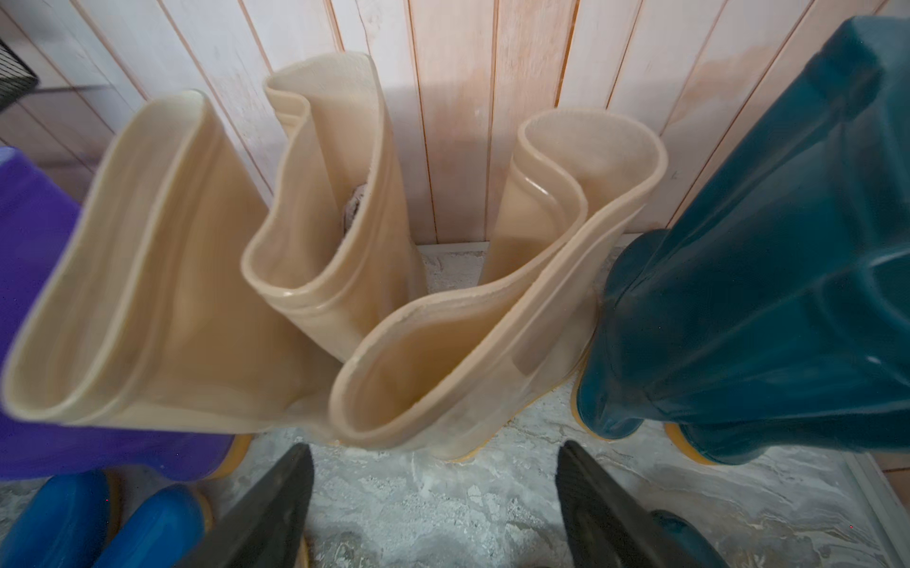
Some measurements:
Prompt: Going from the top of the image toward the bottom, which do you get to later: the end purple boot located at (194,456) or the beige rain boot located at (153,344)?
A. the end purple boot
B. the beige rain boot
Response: A. the end purple boot

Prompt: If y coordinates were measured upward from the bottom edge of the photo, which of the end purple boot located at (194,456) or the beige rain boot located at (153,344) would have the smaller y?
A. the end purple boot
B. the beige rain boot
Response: A. the end purple boot

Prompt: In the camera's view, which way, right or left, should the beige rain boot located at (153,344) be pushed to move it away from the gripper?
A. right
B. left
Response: B. left

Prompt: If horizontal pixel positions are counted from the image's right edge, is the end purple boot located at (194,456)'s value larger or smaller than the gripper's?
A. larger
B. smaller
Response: A. larger

